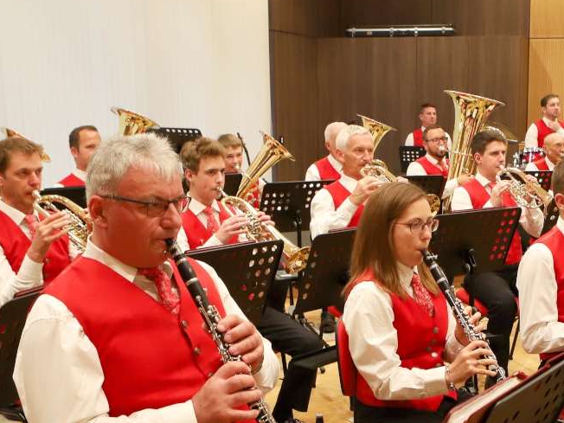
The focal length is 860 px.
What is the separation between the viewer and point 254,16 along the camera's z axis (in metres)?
11.5

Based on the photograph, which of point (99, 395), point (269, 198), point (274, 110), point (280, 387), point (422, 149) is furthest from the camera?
point (274, 110)

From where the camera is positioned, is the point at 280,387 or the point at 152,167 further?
the point at 280,387

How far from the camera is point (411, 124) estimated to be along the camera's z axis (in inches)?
489

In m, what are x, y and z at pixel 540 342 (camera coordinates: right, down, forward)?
(1.03, 0.52, 3.34)

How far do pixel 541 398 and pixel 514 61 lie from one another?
34.9 feet

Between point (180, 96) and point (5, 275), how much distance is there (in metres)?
6.19

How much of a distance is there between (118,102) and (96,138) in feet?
7.25

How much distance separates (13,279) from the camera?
4117 mm

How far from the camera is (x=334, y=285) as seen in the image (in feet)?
13.6

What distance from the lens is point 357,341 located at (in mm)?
2885

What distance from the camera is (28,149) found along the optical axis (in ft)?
14.6

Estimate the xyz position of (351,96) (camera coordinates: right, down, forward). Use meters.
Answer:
(1.04, -1.68, 12.84)

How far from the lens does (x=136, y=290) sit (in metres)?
2.30

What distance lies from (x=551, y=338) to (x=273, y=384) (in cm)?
130

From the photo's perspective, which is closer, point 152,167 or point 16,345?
point 152,167

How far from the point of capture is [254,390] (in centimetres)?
208

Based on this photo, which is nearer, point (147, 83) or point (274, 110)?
point (147, 83)

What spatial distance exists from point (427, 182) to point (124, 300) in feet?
14.2

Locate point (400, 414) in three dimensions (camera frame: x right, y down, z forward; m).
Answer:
(0.41, 0.70, 2.90)

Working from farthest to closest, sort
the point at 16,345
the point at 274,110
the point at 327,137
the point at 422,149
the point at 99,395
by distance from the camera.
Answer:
the point at 274,110, the point at 422,149, the point at 327,137, the point at 16,345, the point at 99,395

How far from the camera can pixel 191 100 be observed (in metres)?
10.4

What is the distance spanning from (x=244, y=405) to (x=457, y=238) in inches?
105
